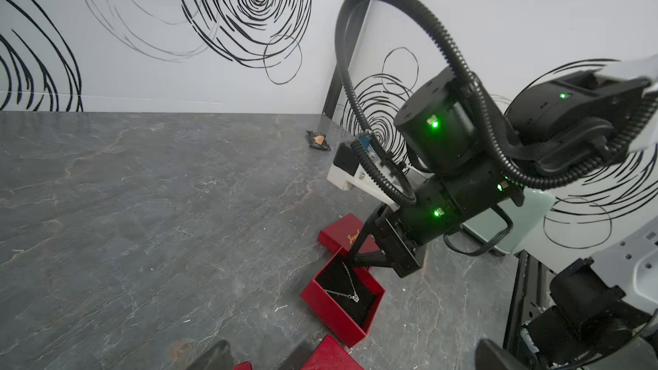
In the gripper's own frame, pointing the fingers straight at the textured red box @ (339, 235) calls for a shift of 2.1 centimeters left and 12.5 centimeters down.
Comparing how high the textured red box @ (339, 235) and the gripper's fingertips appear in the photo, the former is higher.
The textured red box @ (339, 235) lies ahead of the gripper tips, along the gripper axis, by 26.8 centimeters.
